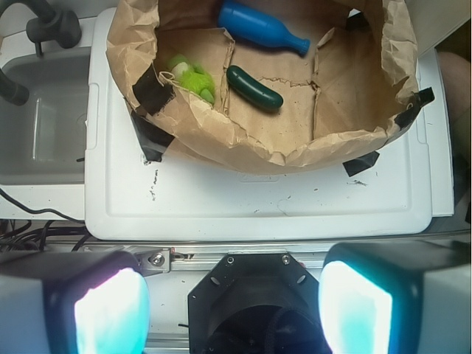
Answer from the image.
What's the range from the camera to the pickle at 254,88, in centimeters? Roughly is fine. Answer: 28 cm.
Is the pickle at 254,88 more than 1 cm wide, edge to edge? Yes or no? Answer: Yes.
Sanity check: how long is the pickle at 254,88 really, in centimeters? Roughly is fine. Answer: 7 cm.
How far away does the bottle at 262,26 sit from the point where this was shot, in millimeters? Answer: 272 mm.
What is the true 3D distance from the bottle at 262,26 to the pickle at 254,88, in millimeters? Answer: 73 mm.
